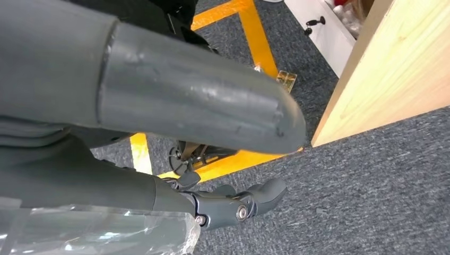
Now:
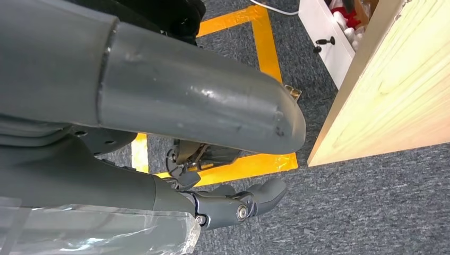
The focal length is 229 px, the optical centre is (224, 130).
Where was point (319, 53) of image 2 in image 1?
[309, 36]
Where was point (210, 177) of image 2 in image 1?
[216, 170]
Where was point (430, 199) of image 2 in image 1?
[434, 163]
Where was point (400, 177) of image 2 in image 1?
[403, 146]
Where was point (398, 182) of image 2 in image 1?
[401, 151]
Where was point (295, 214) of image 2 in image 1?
[306, 195]
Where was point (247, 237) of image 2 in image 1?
[260, 224]
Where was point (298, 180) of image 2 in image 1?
[304, 162]
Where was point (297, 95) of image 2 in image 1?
[293, 79]
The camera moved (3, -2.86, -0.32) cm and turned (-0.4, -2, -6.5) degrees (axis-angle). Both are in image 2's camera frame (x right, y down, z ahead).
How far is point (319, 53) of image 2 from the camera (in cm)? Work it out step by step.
Match in image 1: (309, 36)
Lens distortion: small
Without the rotation = (309, 36) rotated by (0.4, 2, 6.5) degrees = (329, 44)
Disparity in x = 329 - 319 = 10 px
Pixels from centre = 329 - 224 = 105 px
Depth = (focal length * move right - pixels from centre * move ahead) / disparity = (229 * 3 - 105 * (-0.32)) / 10 = (687 - (-33.6)) / 10 = 720.6 / 10 = 72.1 cm
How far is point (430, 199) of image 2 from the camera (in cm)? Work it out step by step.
Match in image 1: (434, 163)
Lens distortion: small
Without the rotation = (434, 163) rotated by (0.4, 2, 6.5) degrees = (444, 187)
Disparity in x = 444 - 430 = 14 px
Pixels from centre = 444 - 224 = 220 px
Depth = (focal length * move right - pixels from centre * move ahead) / disparity = (229 * 3 - 220 * (-0.32)) / 14 = (687 - (-70.4)) / 14 = 757.4 / 14 = 54.1 cm
